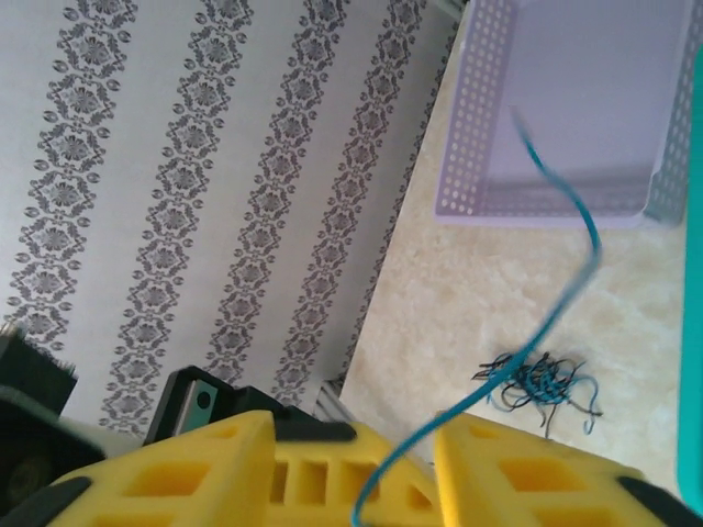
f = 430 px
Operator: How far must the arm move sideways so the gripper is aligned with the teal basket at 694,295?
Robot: right by 0.229 meters
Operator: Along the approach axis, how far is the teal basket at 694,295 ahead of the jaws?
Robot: 0.179 meters
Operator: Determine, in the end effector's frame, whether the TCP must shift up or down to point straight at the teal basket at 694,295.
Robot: down
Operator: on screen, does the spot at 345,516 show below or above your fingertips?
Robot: below
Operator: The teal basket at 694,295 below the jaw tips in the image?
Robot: no
